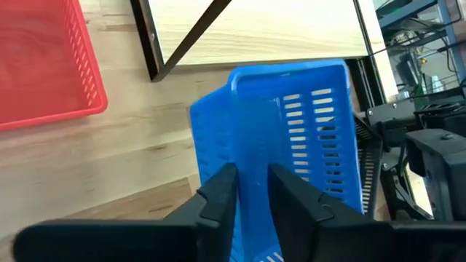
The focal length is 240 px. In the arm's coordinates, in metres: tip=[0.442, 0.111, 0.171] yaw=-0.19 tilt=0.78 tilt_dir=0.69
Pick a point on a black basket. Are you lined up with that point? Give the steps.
Black basket: pixel (369, 141)
Spot straight below the gripper: (157, 181)
Error right in the image ≈ 0.368 m
Error up in the image ≈ 0.075 m
Image right, in the arm's axes = (cos(yaw), sin(yaw)) = (cos(-0.19), sin(-0.19)) = (0.982, -0.189)
Image up, in the arm's axes = (-sin(yaw), cos(yaw)) = (0.189, 0.982)
Move = error right × image right + error up × image up = 0.368 × (0.982, -0.189) + 0.075 × (0.189, 0.982) = (0.376, 0.004) m
Goal = tip + move = (0.442, 0.111) + (0.376, 0.004) = (0.818, 0.115) m
Length of the move = √(0.376² + 0.004²) = 0.376 m
Lined up (within 0.02 m)? 0.376 ≥ 0.02, so no
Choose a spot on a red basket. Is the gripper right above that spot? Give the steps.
Red basket: pixel (52, 91)
Spot straight below the gripper: (157, 181)
Error right in the image ≈ -0.105 m
Error up in the image ≈ 0.083 m
Image right, in the arm's axes = (cos(yaw), sin(yaw)) = (cos(-0.19), sin(-0.19)) = (0.982, -0.189)
Image up, in the arm's axes = (-sin(yaw), cos(yaw)) = (0.189, 0.982)
Move = error right × image right + error up × image up = -0.105 × (0.982, -0.189) + 0.083 × (0.189, 0.982) = (-0.087, 0.101) m
Goal = tip + move = (0.442, 0.111) + (-0.087, 0.101) = (0.355, 0.212) m
Length of the move = √((-0.087)² + 0.101²) = 0.133 m
Lined up (within 0.02 m)? 0.133 ≥ 0.02, so no
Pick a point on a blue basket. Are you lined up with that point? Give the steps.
Blue basket: pixel (274, 118)
Spot straight below the gripper: (157, 181)
Error right in the image ≈ 0.034 m
Error up in the image ≈ 0.037 m
Image right, in the arm's axes = (cos(yaw), sin(yaw)) = (cos(-0.19), sin(-0.19)) = (0.982, -0.189)
Image up, in the arm's axes = (-sin(yaw), cos(yaw)) = (0.189, 0.982)
Move = error right × image right + error up × image up = 0.034 × (0.982, -0.189) + 0.037 × (0.189, 0.982) = (0.040, 0.030) m
Goal = tip + move = (0.442, 0.111) + (0.040, 0.030) = (0.482, 0.141) m
Length of the move = √(0.040² + 0.030²) = 0.050 m
Lined up (within 0.02 m)? 0.050 ≥ 0.02, so no
